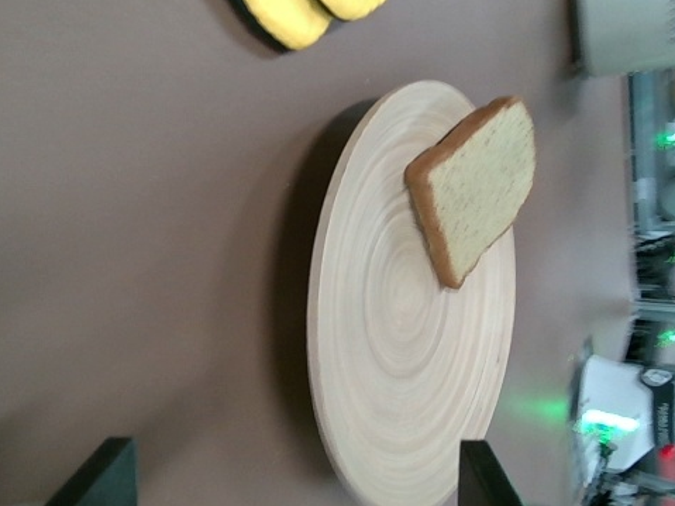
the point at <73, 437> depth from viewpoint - 0.210 metres
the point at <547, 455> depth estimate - 0.794 metres
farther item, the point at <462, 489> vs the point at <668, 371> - the point at <668, 371>
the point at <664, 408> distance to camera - 0.871 metres
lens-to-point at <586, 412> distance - 0.917 metres
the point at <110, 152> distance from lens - 0.220 metres
